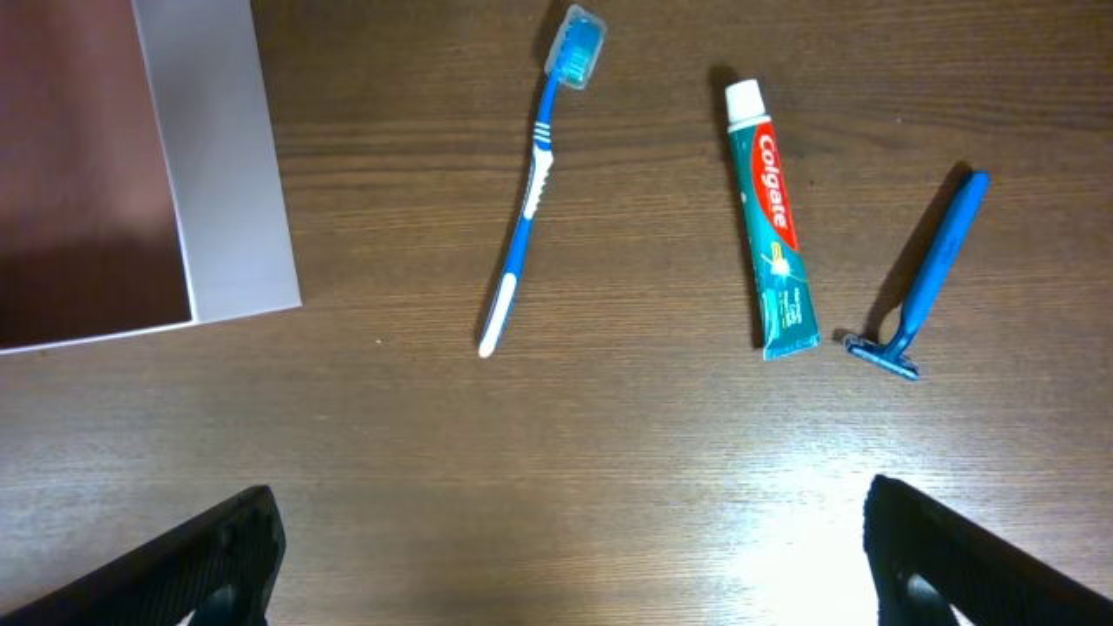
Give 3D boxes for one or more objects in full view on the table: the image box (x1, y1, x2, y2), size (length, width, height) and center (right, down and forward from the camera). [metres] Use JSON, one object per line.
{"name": "blue white toothbrush", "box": [478, 5, 605, 358], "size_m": [0.187, 0.023, 0.016], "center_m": [-0.012, -0.069, 0.306]}
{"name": "toothpaste tube", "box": [725, 80, 821, 360], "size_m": [0.144, 0.029, 0.022], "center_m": [0.112, -0.048, 0.300]}

